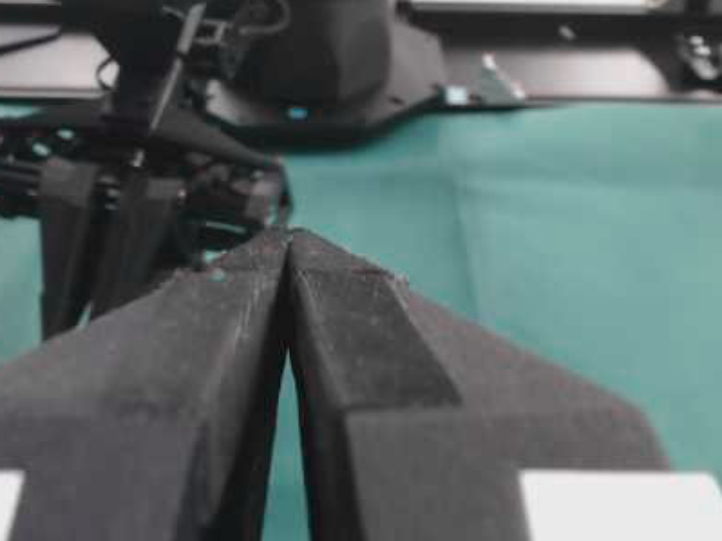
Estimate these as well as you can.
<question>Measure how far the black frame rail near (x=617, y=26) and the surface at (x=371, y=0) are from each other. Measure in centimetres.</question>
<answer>About 22.8 cm.</answer>
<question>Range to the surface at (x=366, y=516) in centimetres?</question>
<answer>5.6 cm from the camera.</answer>
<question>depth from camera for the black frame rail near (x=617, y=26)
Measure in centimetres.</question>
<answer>80.8 cm or so.</answer>
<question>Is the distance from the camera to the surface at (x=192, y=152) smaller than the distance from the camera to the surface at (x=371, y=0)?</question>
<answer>Yes</answer>
